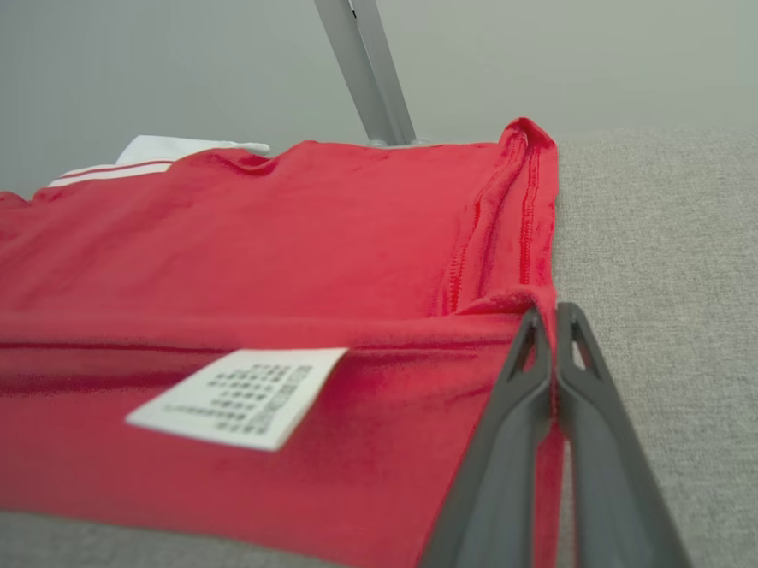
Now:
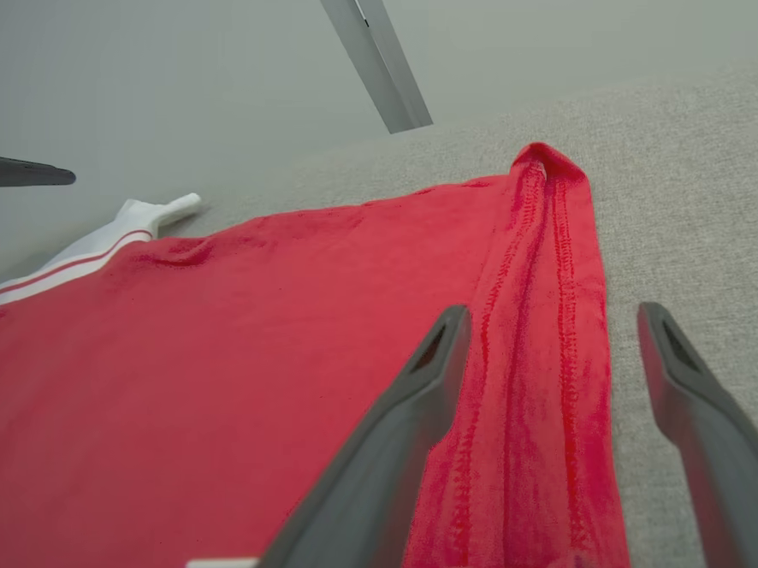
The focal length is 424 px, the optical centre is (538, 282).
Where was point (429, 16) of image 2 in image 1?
[423, 30]
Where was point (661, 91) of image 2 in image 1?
[648, 149]
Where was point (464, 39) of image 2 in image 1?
[457, 58]
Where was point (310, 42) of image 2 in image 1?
[297, 37]
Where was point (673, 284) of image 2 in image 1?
[647, 362]
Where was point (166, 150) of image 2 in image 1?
[126, 124]
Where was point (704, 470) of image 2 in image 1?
on the gripper
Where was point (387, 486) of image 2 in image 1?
on the gripper
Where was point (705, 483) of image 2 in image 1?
on the gripper
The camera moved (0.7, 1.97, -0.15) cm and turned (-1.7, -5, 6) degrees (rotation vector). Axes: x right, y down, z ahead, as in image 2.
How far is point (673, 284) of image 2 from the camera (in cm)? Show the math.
In image 1: (647, 362)
Lens distortion: small
With the camera's turn undone = (647, 362) rotated by (1.7, 5, -6) degrees = (694, 337)
Parallax in y = 337 - 284 = 53 px
Pixels from centre = 337 - 282 = 55 px
Depth = (focal length · move down - pixels from centre · move ahead) / parallax = (424 · 1.97 - 55 · (-0.15)) / 53 = (835.28 - (-8.25)) / 53 = 843.53 / 53 = 15.9 cm
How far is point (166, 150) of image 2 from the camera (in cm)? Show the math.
In image 1: (126, 124)
Lens distortion: too large to triangulate
Estimated depth ≈ 67.3 cm
